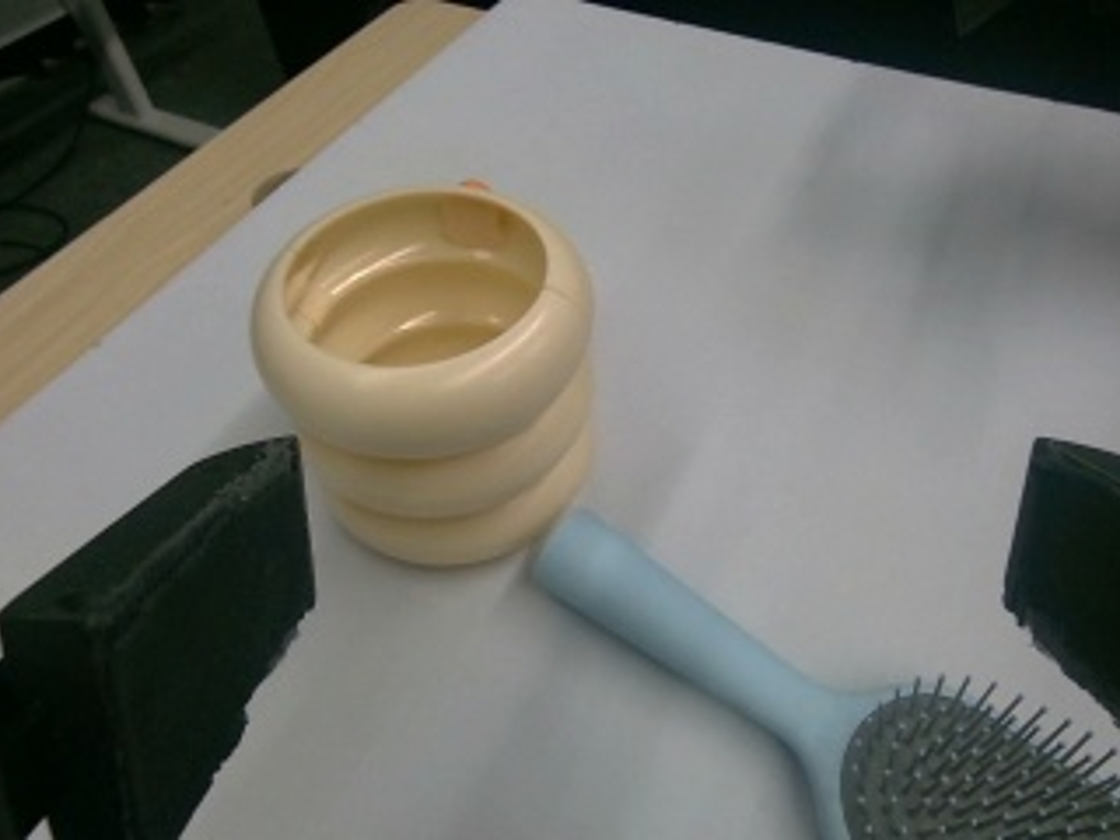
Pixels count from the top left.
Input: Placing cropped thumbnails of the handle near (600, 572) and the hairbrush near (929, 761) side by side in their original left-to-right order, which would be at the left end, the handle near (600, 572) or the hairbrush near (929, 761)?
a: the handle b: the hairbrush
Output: a
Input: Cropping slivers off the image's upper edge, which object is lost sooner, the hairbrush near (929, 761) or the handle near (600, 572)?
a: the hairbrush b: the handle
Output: b
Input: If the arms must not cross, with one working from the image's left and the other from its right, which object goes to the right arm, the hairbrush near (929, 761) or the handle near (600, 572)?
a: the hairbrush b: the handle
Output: a
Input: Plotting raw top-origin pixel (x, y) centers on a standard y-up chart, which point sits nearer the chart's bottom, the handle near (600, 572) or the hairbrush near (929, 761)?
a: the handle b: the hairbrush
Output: a
